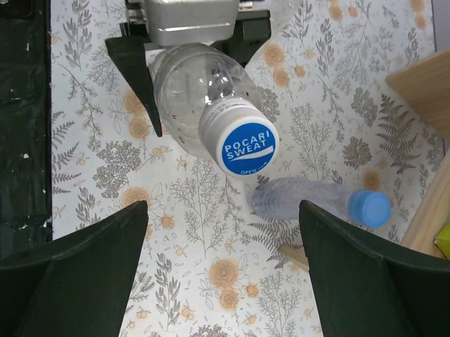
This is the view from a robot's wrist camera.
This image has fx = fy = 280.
[request] Would a gripper moving from the white-rimmed blue bottle cap at column 241, row 140 to the small round blue plastic cap at column 368, row 207 need to go rightward in the frame?
[reply] yes
[request] If the image were flipped top to bottom before planning, on which side, right or left, would the small round blue plastic cap at column 368, row 207 appear?
[reply] right
[request] Which of the white-rimmed blue bottle cap at column 241, row 140 or the small round blue plastic cap at column 368, row 207 would a ball rolled straight from the camera at constant speed hit first, if aimed at each in turn?
[reply] the white-rimmed blue bottle cap
